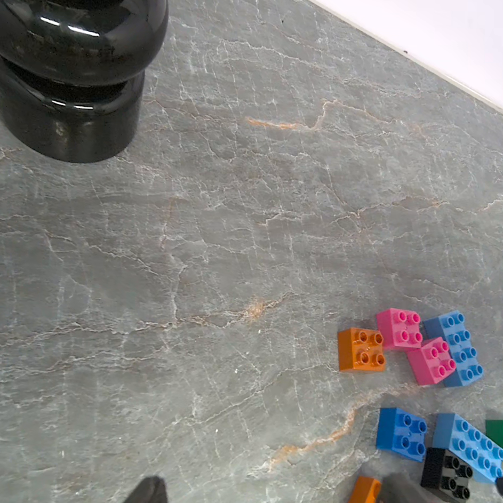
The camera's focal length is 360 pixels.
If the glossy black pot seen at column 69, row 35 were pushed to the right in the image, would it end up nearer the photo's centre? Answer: Yes.
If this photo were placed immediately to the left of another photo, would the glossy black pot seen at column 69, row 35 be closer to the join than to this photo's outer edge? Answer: No.
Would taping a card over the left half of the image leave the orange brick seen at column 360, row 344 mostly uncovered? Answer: Yes.
